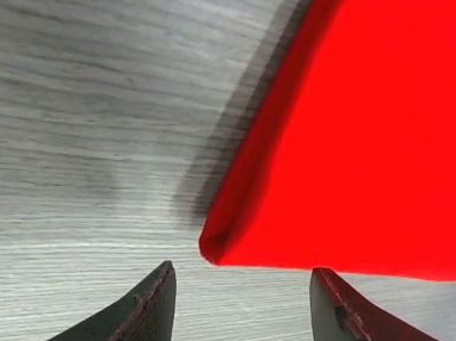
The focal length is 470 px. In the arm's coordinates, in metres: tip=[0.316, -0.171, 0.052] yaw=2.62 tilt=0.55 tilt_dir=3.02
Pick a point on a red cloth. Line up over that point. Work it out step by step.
Red cloth: at (453, 91)
Going straight down, the gripper lands at: (194, 204)
Error right in the picture ≈ 0.108 m
Error up in the picture ≈ 0.030 m
Picture right, in the arm's axes = (cos(yaw), sin(yaw)) = (cos(2.62), sin(2.62)) = (-0.867, 0.498)
Picture up, in the arm's axes = (-sin(yaw), cos(yaw)) = (-0.498, -0.867)
Move = error right × picture right + error up × picture up = 0.108 × (-0.867, 0.498) + 0.030 × (-0.498, -0.867) = (-0.109, 0.028) m
Goal = tip + move = (0.316, -0.171) + (-0.109, 0.028) = (0.207, -0.143) m
Distance to move = √((-0.109)² + 0.028²) = 0.113 m
Lined up to begin with (within 0.02 m)? 0.113 ≥ 0.02, so no
